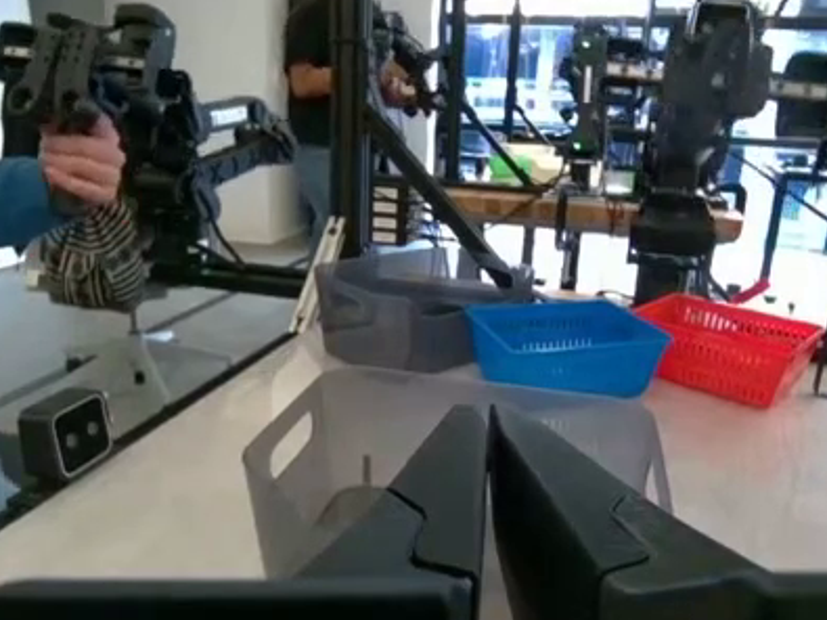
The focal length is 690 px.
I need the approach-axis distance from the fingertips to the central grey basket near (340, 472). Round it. 29cm
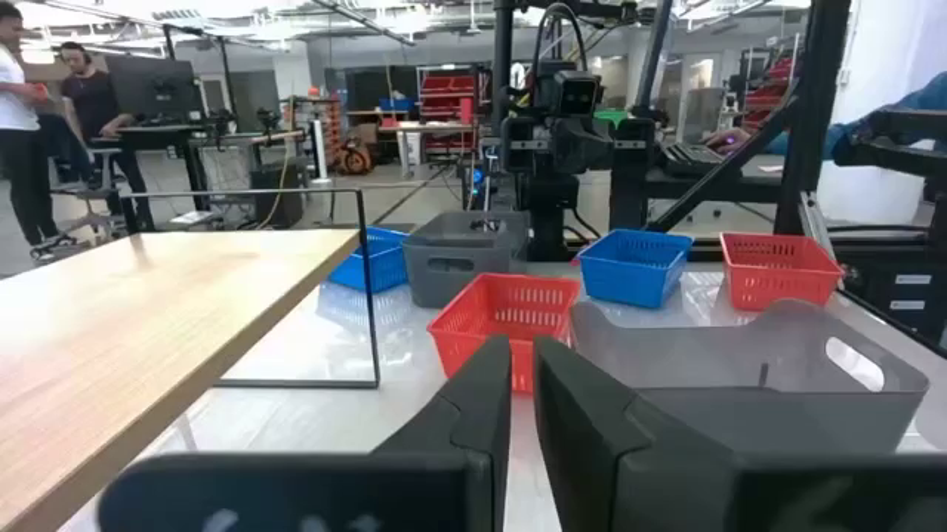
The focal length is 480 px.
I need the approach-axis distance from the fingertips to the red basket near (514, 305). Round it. 40cm
